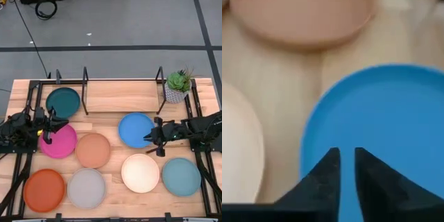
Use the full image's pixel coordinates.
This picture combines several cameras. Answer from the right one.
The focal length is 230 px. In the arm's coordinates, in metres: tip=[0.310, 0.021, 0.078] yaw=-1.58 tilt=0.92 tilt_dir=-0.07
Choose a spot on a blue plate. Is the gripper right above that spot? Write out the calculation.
Blue plate: pixel (420, 136)
Spot straight below the gripper: (333, 196)
Offset right in the picture ≈ 0.082 m
Offset up in the picture ≈ 0.055 m
Picture right, in the arm's axes = (cos(yaw), sin(yaw)) = (cos(-1.58), sin(-1.58)) = (-0.009, -1.000)
Picture up, in the arm's axes = (-sin(yaw), cos(yaw)) = (1.000, -0.009)
Move = offset right × picture right + offset up × picture up = 0.082 × (-0.009, -1.000) + 0.055 × (1.000, -0.009) = (0.054, -0.082) m
Goal = tip + move = (0.310, 0.021) + (0.054, -0.082) = (0.364, -0.061) m
Length of the move = √(0.054² + (-0.082)²) = 0.098 m
Lined up (within 0.02 m)? 0.098 ≥ 0.02, so no
